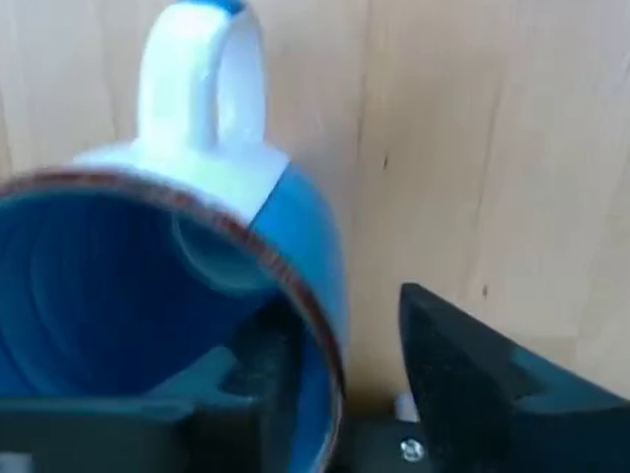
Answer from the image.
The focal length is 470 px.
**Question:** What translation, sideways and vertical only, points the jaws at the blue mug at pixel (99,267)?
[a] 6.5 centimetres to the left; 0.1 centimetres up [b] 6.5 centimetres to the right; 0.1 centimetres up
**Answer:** [a] 6.5 centimetres to the left; 0.1 centimetres up

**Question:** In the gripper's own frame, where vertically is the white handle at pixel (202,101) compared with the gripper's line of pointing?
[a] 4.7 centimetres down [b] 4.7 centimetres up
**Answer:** [b] 4.7 centimetres up

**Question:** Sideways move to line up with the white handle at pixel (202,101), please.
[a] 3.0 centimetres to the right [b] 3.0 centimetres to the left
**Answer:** [b] 3.0 centimetres to the left

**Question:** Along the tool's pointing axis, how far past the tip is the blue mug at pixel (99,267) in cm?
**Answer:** 1.5 centimetres

